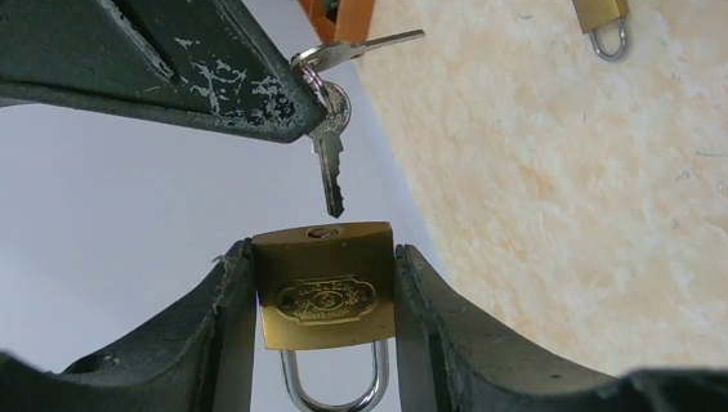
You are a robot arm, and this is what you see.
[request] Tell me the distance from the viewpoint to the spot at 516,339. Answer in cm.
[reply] 8.9 cm
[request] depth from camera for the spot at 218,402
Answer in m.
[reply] 0.079 m
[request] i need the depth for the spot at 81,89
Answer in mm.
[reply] 120 mm
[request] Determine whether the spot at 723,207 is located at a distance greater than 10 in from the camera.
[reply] Yes
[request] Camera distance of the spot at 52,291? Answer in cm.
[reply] 65.2 cm
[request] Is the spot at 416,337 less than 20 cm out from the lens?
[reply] Yes
